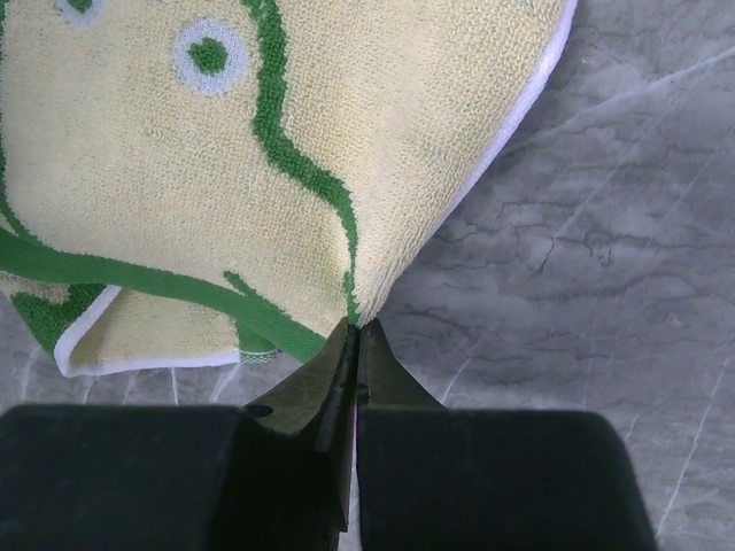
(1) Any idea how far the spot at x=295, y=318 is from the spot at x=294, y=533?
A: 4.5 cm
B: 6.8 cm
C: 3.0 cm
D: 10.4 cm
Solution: D
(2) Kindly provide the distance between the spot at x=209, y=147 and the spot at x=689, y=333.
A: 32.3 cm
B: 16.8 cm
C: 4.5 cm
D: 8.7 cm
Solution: B
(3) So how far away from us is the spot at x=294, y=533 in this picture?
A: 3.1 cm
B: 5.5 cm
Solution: B
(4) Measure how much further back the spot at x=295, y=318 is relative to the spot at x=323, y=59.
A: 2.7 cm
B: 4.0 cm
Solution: A
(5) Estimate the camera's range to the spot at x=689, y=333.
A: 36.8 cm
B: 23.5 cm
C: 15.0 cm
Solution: C
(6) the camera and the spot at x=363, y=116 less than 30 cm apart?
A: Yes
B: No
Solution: A
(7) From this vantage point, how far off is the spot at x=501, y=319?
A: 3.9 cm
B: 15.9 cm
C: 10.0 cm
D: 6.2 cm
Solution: B
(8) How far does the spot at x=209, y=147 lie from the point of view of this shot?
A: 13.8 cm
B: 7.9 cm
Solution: A
